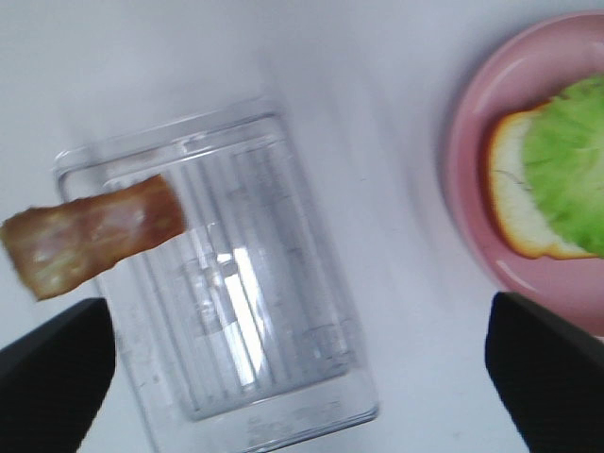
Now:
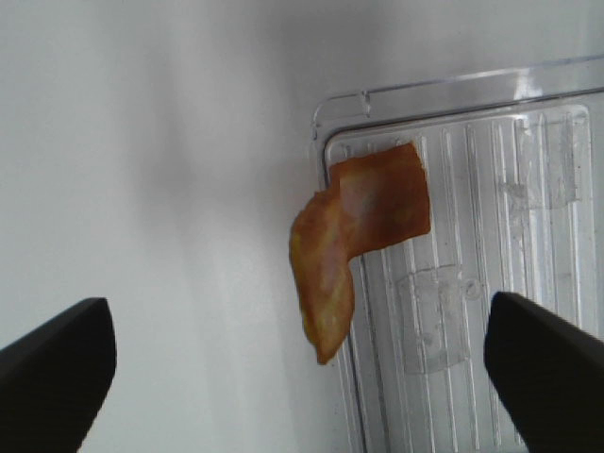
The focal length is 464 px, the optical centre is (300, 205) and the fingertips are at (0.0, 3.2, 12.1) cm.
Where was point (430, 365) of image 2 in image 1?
[212, 327]
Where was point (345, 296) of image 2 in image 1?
[73, 267]
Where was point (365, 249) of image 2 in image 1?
[141, 249]
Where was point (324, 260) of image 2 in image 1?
[40, 244]
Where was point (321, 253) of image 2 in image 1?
[34, 240]
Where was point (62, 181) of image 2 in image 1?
out of view
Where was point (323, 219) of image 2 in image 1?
[42, 221]
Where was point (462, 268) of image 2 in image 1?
[219, 254]
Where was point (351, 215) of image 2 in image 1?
[124, 227]
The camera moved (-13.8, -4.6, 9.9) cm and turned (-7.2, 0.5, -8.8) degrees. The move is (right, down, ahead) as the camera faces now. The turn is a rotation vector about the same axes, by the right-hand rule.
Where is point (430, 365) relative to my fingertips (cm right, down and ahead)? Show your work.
In image 1: (212, 327)
Lens distortion: small
Without the rotation = (212, 327) rotated by (7.2, -0.5, 8.8) degrees = (197, 252)
Parallax in x = 197 − 430 = -233 px
Pixels from centre = 197 − 300 = -103 px
Depth = (focal length × move right − pixels from centre × move ahead) / parallax = (464 × (-13.8) − (-103) × 9.9) / (-233) = (-6403.2 − (-1019.7)) / (-233) = -5383.5 / (-233) = 23.1 cm
Right of the camera = (x − centre x) × depth / focal length = (430 − 300) × 23.1 / 464 = 6.5 cm
Down from the camera = (y − centre y) × depth / focal length = (365 − 205) × 23.1 / 464 = 8.0 cm
From the fingertips = (right, down, depth) − fingertips = (6.5, 8.0, 23.1) − (0.0, 3.2, 12.1) = (6.5, 4.8, 11.0) cm
Between the fingers? no
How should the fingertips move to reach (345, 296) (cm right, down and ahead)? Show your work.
In image 1: (73, 267)
Lens distortion: small
Without the rotation = (73, 267) rotated by (7.2, -0.5, 8.8) degrees = (67, 173)
Parallax in x = 67 − 345 = -278 px
Pixels from centre = 67 − 300 = -233 px
Depth = (focal length × move right − pixels from centre × move ahead) / parallax = (464 × (-13.8) − (-233) × 9.9) / (-278) = (-6403.2 − (-2306.7)) / (-278) = -4096.5 / (-278) = 14.7 cm
Right of the camera = (x − centre x) × depth / focal length = (345 − 300) × 14.7 / 464 = 1.4 cm
Down from the camera = (y − centre y) × depth / focal length = (296 − 205) × 14.7 / 464 = 2.9 cm
From the fingertips = (right, down, depth) − fingertips = (1.4, 2.9, 14.7) − (0.0, 3.2, 12.1) = (1.4, -0.3, 2.6) cm
Between the fingers? no
